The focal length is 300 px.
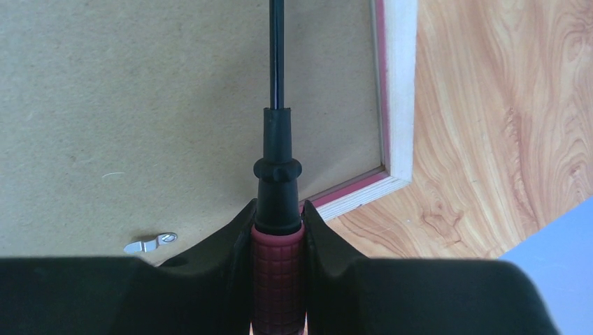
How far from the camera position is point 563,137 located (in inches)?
9.29

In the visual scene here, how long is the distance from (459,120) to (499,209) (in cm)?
14.2

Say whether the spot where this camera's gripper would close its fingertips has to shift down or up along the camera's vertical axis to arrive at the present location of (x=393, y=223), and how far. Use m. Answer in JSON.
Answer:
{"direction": "down", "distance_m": 0.025}

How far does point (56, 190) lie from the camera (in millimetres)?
118

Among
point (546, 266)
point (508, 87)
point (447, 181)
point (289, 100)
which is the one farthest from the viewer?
point (546, 266)

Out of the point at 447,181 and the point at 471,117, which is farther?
the point at 447,181

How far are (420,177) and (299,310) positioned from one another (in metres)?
0.142

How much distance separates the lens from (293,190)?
103 millimetres

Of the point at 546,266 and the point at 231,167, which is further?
the point at 546,266

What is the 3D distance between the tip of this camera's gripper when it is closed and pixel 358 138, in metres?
0.051

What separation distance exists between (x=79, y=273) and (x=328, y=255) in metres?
0.058

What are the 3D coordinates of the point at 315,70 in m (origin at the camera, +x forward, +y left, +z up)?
(0.123, -0.009, 0.039)

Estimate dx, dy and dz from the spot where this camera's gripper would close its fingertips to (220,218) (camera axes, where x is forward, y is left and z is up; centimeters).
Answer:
(0.6, 3.2, -0.8)

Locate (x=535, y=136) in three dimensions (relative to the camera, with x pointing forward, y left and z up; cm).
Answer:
(22.3, -18.1, 2.2)

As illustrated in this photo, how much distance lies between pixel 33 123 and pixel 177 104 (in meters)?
0.047

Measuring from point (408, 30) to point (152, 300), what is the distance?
0.419 ft

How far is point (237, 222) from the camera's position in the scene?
0.109 metres

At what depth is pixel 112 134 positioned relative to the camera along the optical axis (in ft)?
0.365

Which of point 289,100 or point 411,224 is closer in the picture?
point 289,100

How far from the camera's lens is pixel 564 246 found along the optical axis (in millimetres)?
362

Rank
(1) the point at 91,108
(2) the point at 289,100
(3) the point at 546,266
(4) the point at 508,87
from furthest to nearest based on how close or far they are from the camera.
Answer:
(3) the point at 546,266 → (4) the point at 508,87 → (2) the point at 289,100 → (1) the point at 91,108

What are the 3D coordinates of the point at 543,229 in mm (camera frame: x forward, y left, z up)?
(339, -284, -72)

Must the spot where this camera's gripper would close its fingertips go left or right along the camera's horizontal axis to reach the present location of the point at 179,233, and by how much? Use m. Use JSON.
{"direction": "left", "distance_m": 0.052}

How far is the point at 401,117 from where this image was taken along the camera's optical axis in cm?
14.3

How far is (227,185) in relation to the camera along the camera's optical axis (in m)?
0.143

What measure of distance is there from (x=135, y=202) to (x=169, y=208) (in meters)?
0.015

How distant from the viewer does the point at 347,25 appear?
0.117 metres
